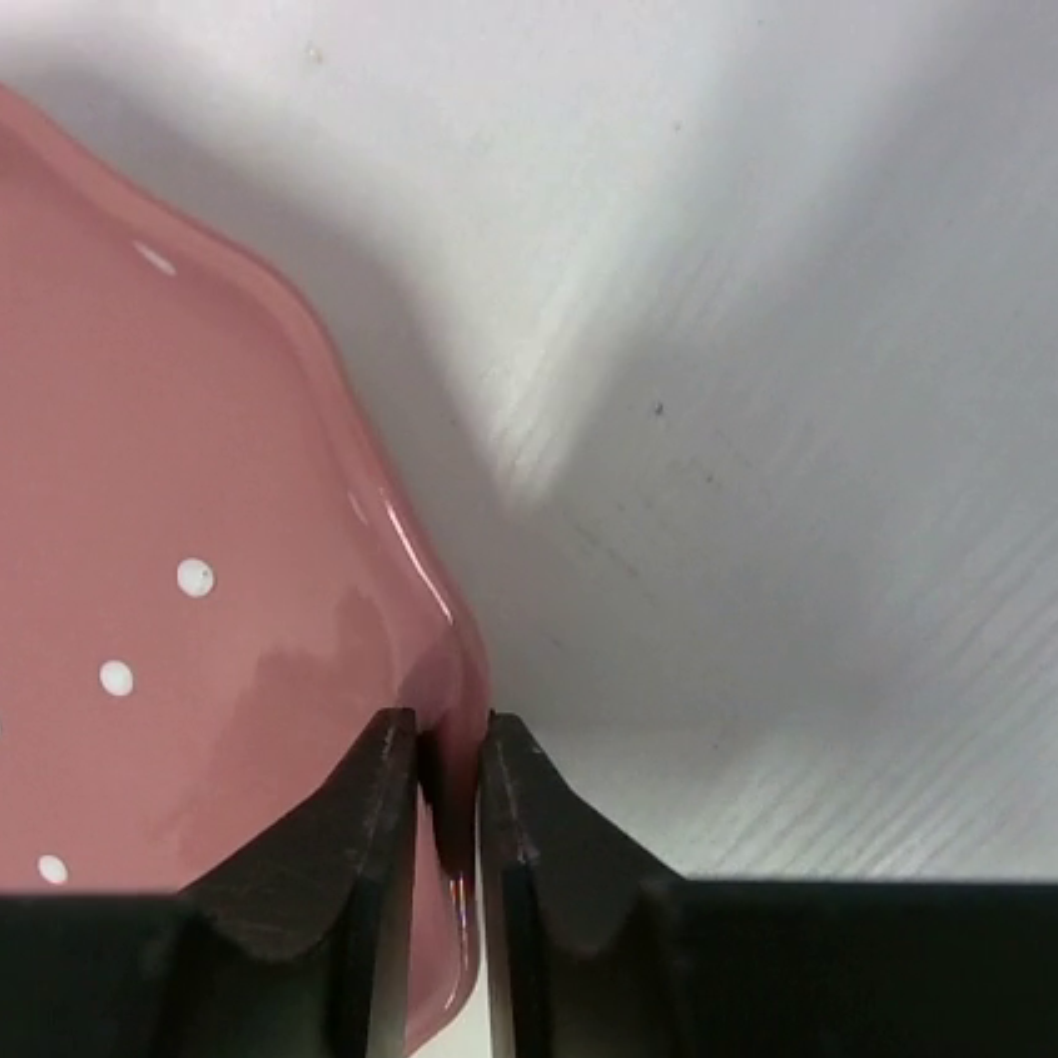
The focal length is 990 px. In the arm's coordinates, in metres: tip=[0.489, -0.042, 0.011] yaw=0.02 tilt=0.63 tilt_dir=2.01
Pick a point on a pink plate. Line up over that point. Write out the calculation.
Pink plate: pixel (48, 574)
Going straight down, the gripper lands at: (449, 734)
Offset right in the image: about -0.066 m
Offset up in the image: about 0.021 m
Image right, in the arm's axes = (cos(yaw), sin(yaw)) = (cos(0.02), sin(0.02)) = (1.000, 0.020)
Image up, in the arm's axes = (-sin(yaw), cos(yaw)) = (-0.020, 1.000)
Move = offset right * image right + offset up * image up = -0.066 * (1.000, 0.020) + 0.021 * (-0.020, 1.000) = (-0.066, 0.020) m
New position = tip + move = (0.489, -0.042) + (-0.066, 0.020) = (0.423, -0.022) m
Length of the move = sqrt((-0.066)^2 + 0.020^2) = 0.069 m
Lined up before the move (within 0.02 m)? 0.069 >= 0.02, so no
